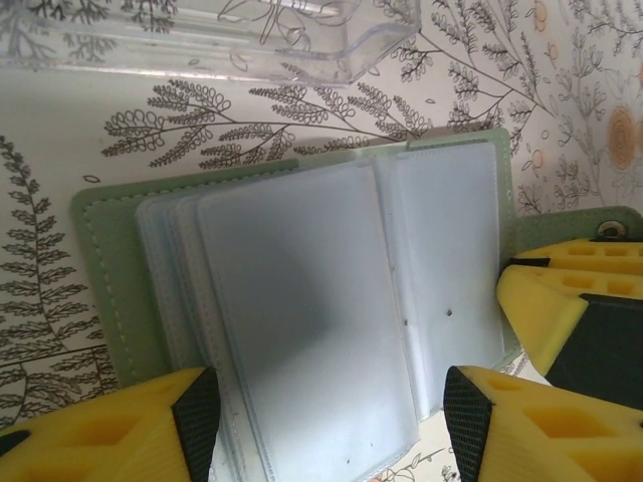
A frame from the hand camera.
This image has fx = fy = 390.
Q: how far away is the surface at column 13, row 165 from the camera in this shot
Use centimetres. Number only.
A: 8
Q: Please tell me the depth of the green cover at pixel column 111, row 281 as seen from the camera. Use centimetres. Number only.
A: 9
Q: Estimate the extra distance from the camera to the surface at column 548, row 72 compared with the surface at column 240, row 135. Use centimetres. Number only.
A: 8
